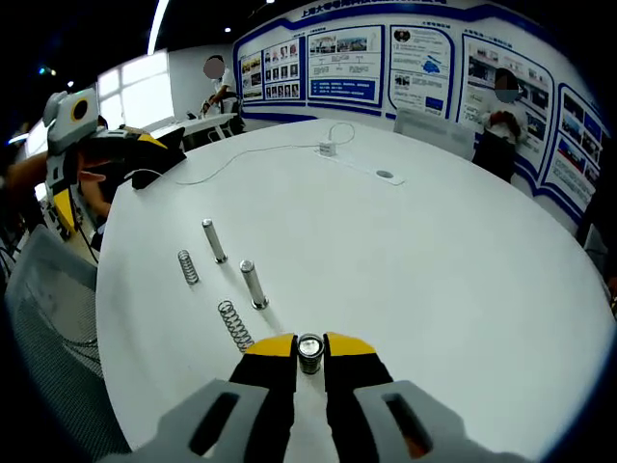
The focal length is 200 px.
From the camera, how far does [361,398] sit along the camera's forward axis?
0.155ft

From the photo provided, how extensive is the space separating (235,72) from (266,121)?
5.660 feet

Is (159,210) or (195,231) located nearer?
(195,231)

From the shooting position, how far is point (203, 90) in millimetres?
3048

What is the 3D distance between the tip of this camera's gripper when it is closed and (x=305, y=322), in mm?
53

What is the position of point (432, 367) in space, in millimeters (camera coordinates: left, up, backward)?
(-108, -115, -132)

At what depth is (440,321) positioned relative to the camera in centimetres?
16.6

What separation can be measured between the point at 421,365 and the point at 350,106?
263.0cm

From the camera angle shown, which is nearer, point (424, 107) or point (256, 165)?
point (256, 165)

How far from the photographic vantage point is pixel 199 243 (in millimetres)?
254

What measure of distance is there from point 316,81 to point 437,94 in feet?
5.33

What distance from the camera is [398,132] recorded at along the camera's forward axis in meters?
0.87

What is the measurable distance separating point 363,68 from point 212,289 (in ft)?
8.27

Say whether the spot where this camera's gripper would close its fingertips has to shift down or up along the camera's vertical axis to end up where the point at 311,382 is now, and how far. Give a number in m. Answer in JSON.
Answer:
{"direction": "down", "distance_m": 0.052}

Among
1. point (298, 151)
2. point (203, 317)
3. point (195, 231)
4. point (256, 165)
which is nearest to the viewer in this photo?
point (203, 317)

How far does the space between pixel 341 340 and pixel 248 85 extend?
4.66 m

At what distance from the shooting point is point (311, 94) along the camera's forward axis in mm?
2349

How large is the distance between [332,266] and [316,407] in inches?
5.84

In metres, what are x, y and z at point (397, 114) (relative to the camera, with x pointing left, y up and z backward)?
(-0.437, 0.636, -0.831)

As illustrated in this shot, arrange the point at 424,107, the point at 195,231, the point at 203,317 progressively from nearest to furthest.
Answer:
the point at 203,317
the point at 195,231
the point at 424,107

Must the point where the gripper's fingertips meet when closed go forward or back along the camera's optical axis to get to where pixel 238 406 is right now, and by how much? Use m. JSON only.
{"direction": "back", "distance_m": 0.078}

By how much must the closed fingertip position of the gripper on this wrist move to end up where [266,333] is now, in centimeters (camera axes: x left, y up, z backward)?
(4.5, -2.3, -4.0)

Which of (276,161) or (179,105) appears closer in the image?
(276,161)

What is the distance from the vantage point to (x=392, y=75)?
146.9cm

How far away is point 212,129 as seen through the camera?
6.456ft

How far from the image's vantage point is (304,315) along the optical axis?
0.592 feet

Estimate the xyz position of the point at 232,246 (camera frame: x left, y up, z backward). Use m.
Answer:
(0.103, -0.010, -0.250)
